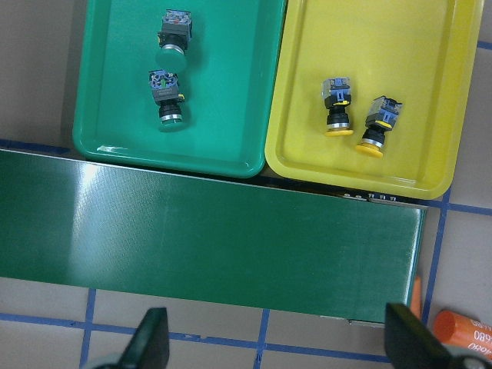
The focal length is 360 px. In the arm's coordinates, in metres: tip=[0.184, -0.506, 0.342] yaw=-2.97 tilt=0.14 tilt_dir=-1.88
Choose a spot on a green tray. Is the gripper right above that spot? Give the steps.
Green tray: at (226, 81)
Going straight down, the gripper lands at: (243, 234)
Offset right in the picture: about -0.017 m
Offset up in the picture: about 0.207 m
Picture right, in the arm's axes = (cos(yaw), sin(yaw)) = (cos(-2.97), sin(-2.97)) = (-0.985, -0.171)
Picture up, in the arm's axes = (-sin(yaw), cos(yaw)) = (0.171, -0.985)
Move = offset right * picture right + offset up * picture up = -0.017 * (-0.985, -0.171) + 0.207 * (0.171, -0.985) = (0.052, -0.201) m
Goal = tip + move = (0.184, -0.506) + (0.052, -0.201) = (0.236, -0.707) m
Distance to move = sqrt(0.052^2 + (-0.201)^2) = 0.208 m
Lined up (within 0.02 m)? 0.208 >= 0.02, so no
